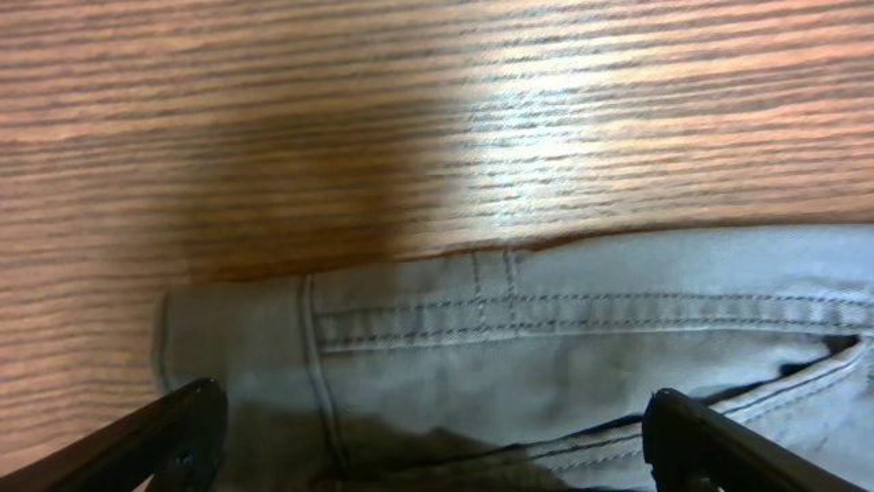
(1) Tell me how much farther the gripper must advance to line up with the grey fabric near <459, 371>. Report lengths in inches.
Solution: It's 1.0 inches.
